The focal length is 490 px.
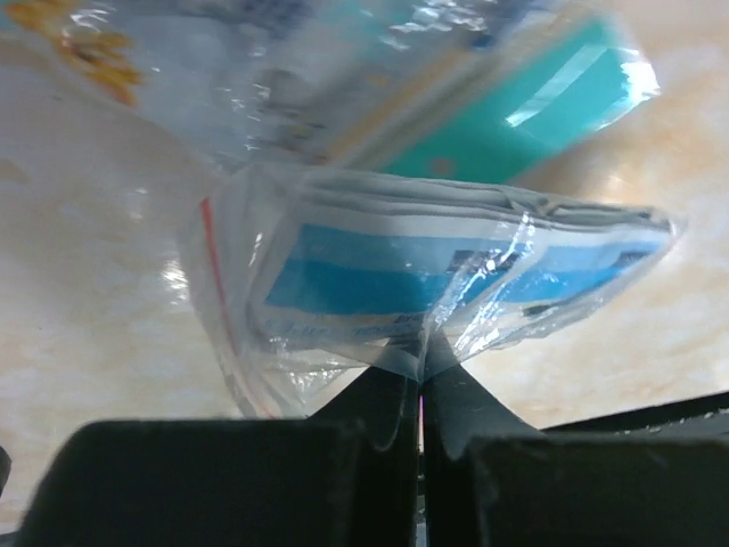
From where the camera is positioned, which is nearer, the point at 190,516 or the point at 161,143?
the point at 190,516

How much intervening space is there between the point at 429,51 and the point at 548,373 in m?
0.188

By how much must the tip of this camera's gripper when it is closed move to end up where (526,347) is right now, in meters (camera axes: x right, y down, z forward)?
(0.053, 0.012, 0.058)

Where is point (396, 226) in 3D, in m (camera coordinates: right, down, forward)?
(0.006, -0.009, 0.089)

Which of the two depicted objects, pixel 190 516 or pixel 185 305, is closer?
pixel 190 516

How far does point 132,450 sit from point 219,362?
14.5 cm

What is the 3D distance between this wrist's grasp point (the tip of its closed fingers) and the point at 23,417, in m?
0.141

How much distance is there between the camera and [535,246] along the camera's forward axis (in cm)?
9.6

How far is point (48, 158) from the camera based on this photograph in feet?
0.344

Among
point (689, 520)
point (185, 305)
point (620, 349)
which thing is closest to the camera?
point (689, 520)

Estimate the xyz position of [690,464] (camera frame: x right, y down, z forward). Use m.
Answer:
(0.021, 0.012, 0.030)

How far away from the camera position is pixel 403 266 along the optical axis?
93 mm

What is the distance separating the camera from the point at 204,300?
0.144 m

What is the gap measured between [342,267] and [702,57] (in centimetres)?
9.7

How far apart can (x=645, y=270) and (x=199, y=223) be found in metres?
0.154

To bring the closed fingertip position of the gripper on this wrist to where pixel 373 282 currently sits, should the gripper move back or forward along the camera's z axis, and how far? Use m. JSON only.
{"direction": "back", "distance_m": 0.053}

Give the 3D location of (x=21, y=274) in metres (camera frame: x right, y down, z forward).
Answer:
(-0.083, 0.000, 0.128)

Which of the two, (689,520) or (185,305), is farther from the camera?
(185,305)

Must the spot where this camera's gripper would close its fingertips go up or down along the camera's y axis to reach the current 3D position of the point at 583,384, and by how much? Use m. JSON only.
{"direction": "down", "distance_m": 0.040}

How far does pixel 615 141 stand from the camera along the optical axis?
12.3cm

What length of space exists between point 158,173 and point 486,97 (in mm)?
71

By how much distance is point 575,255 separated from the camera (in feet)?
0.333

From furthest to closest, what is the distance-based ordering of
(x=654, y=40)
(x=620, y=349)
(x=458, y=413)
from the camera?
(x=620, y=349)
(x=654, y=40)
(x=458, y=413)

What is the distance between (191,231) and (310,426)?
0.101 metres

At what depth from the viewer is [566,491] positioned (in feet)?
0.098

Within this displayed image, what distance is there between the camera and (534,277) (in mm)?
102

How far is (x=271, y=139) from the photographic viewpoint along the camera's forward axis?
0.100m
